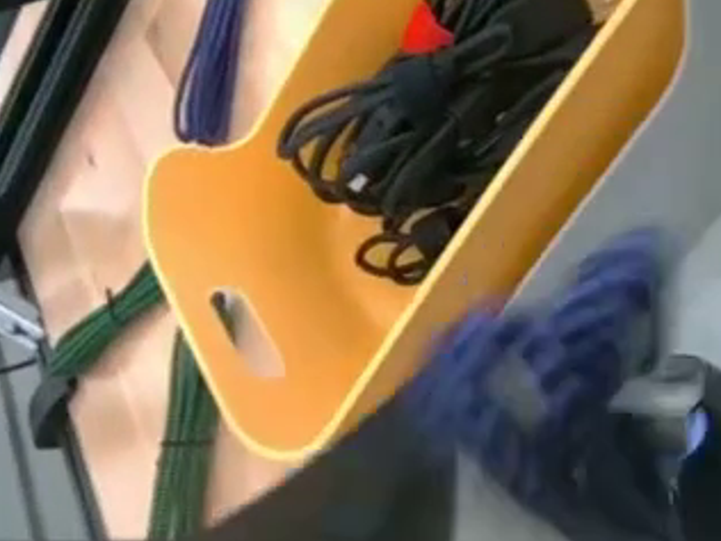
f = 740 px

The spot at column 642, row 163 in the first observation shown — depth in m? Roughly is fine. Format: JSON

{"result_m": 0.17}

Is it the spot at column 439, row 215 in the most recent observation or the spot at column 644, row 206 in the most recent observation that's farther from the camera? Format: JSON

{"result": "spot at column 439, row 215 in the most recent observation"}

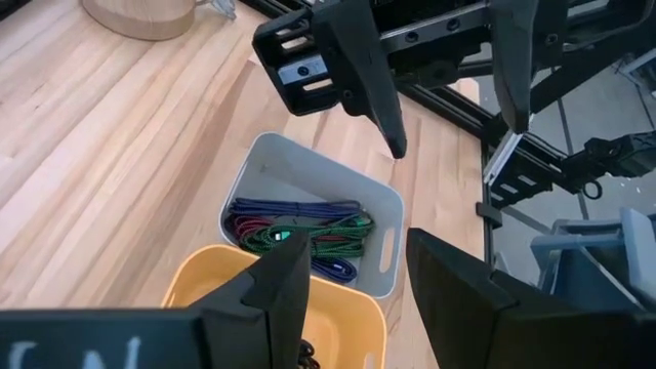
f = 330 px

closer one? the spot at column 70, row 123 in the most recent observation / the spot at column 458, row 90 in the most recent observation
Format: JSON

{"result": "spot at column 70, row 123 in the most recent observation"}

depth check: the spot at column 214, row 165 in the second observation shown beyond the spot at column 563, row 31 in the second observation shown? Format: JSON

{"result": true}

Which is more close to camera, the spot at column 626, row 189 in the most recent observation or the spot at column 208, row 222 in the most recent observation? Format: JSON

{"result": "spot at column 208, row 222 in the most recent observation"}

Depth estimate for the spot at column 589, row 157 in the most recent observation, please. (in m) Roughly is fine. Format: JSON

{"result_m": 0.70}

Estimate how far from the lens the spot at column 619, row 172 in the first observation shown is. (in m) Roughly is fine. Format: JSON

{"result_m": 0.17}

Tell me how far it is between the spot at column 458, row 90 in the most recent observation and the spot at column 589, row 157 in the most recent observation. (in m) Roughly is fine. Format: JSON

{"result_m": 0.31}

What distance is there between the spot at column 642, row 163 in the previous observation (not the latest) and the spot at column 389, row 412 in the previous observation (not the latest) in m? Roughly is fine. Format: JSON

{"result_m": 0.11}

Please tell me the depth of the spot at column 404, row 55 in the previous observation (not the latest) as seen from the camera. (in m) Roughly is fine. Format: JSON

{"result_m": 0.26}

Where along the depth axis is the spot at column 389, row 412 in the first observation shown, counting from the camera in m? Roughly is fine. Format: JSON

{"result_m": 0.09}

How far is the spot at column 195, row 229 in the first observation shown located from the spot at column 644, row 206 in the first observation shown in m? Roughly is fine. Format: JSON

{"result_m": 0.16}

